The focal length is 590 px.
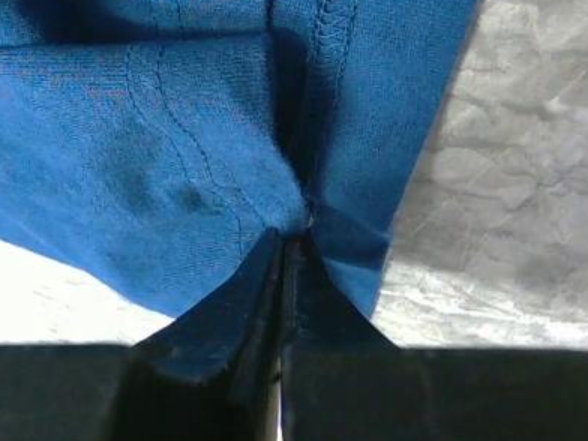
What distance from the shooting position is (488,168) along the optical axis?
0.113 metres

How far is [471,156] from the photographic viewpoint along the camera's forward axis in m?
0.112

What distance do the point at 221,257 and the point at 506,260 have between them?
0.235ft

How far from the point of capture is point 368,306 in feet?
0.532

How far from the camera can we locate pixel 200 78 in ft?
0.347

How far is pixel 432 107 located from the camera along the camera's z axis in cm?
10.4

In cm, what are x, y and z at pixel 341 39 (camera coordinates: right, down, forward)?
(0.8, -3.1, 9.9)

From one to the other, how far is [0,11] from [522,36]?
0.303 feet

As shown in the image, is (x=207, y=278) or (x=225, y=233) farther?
(x=207, y=278)

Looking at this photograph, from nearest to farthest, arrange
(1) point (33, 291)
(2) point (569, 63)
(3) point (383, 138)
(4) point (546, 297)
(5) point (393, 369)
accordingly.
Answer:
(5) point (393, 369)
(2) point (569, 63)
(3) point (383, 138)
(4) point (546, 297)
(1) point (33, 291)

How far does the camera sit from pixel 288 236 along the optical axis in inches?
5.43

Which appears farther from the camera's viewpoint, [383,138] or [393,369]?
[383,138]

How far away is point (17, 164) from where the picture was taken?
0.524ft

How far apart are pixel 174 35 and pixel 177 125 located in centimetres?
1.7

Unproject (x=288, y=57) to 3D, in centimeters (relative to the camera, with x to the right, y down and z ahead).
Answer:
(-0.1, -3.0, 10.6)

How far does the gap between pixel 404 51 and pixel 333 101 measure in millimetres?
18

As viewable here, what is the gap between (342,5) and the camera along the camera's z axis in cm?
9.4

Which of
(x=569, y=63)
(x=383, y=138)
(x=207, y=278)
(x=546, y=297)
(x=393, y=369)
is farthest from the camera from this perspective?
(x=207, y=278)

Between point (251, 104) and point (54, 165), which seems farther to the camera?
point (54, 165)

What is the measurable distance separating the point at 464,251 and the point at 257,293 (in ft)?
0.183

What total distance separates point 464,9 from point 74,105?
0.079 meters

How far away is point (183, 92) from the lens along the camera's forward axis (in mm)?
108

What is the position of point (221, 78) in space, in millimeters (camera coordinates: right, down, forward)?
(-13, -25, 104)
